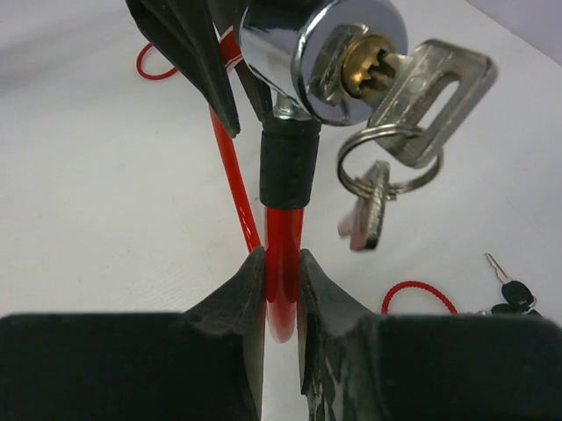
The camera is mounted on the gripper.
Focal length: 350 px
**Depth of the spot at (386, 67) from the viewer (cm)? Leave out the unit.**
8.6

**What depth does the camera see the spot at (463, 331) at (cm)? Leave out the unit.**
3.3

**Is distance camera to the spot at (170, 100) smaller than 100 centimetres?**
Yes

